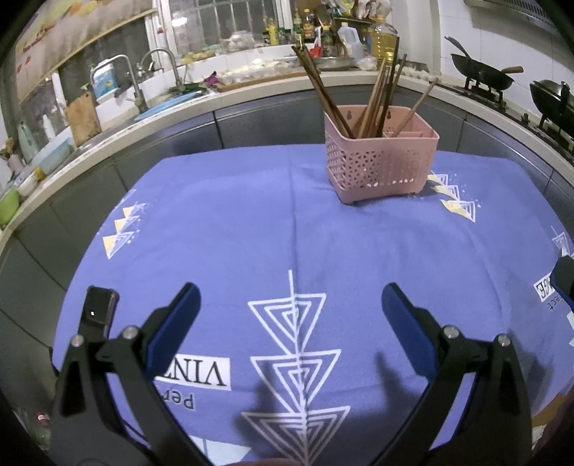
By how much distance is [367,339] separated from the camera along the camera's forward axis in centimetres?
19.0

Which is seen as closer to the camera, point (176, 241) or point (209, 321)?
point (209, 321)

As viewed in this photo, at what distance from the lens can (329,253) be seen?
10.37 inches

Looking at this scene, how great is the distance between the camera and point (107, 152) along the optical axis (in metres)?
0.50

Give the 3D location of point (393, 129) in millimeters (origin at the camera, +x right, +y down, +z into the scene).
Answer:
(180, -170, 331)

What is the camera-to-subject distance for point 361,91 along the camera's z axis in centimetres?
74.1

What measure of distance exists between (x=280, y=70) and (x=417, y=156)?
26.24 inches

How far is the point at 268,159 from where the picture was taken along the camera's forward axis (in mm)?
436

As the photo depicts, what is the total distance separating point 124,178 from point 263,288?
0.68m

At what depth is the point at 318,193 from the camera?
1.122 feet

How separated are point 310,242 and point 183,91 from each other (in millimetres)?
963

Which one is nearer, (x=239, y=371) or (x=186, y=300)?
(x=186, y=300)

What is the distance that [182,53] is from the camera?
2.736 ft

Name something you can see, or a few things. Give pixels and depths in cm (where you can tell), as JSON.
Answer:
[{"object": "phone", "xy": [98, 310]}, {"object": "blue printed cloth", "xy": [250, 229], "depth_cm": 30.0}, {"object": "pink perforated utensil basket", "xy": [380, 168], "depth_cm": 28.1}, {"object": "oil jug", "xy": [384, 39]}, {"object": "kitchen counter", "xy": [215, 96], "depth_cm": 58.1}]

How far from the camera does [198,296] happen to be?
0.10 metres

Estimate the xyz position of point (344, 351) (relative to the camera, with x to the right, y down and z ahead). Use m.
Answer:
(0.052, 0.120, 0.185)

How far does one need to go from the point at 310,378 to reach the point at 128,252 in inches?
12.67

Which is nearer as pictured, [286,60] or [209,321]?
[209,321]
